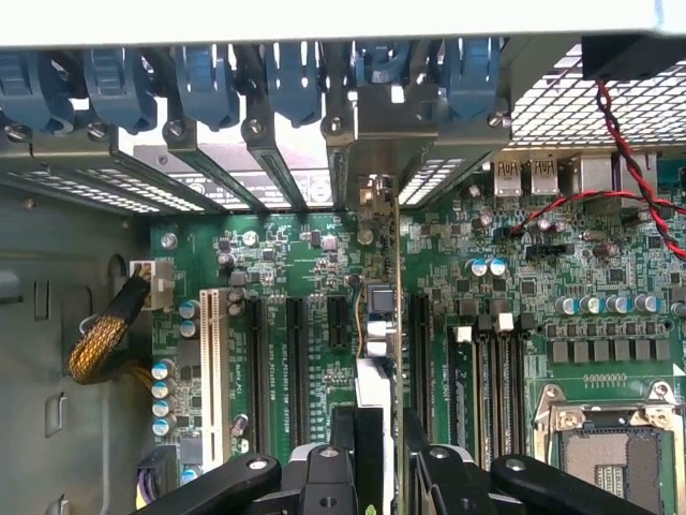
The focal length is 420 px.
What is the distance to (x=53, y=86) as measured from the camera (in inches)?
3.82

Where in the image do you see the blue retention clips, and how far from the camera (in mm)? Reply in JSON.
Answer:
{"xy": [203, 81], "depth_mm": 93}

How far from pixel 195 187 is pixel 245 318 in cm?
7.8

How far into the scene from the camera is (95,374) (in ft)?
0.496

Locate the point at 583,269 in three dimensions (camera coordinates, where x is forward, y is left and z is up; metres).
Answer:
(0.216, -0.125, -0.004)

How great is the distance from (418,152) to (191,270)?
0.143 meters

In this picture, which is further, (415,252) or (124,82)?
(415,252)

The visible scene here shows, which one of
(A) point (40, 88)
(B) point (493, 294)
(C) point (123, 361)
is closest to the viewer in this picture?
(A) point (40, 88)

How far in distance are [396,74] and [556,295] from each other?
0.534 ft

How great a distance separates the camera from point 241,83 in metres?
0.102

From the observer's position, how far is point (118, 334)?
0.150 m

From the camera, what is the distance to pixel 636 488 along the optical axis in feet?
0.693

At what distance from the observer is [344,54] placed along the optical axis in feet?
0.332

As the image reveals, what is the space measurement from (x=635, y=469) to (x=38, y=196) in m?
0.293

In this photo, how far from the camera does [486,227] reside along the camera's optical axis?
0.712ft

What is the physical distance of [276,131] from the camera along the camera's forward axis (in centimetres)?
10.8

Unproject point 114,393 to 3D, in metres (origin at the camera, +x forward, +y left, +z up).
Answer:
(0.191, 0.104, -0.060)

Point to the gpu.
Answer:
(378, 323)

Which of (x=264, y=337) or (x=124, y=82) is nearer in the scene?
(x=124, y=82)
